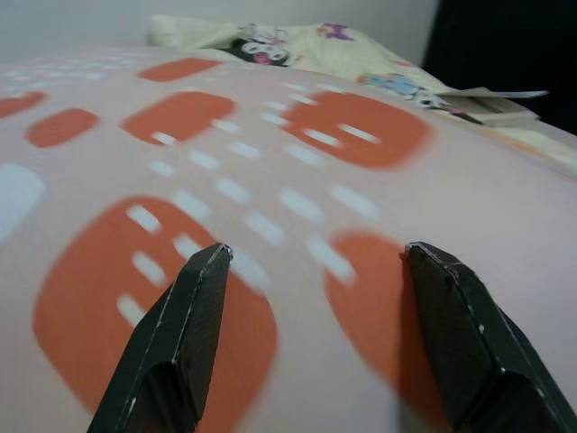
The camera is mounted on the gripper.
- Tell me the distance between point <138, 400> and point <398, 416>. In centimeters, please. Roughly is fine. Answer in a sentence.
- The actual distance between point <138, 400> and point <398, 416> is close to 6 centimeters.
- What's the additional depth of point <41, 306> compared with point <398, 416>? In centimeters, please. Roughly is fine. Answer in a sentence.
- The distance from the camera to point <41, 306> exceeds that to point <398, 416> by 3 centimeters.
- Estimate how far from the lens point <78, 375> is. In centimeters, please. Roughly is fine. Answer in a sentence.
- The estimated depth of point <78, 375> from the camera is 10 centimeters.
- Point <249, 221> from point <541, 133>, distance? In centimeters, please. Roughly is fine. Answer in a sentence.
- Between point <249, 221> and point <541, 133>, the distance is 86 centimeters.
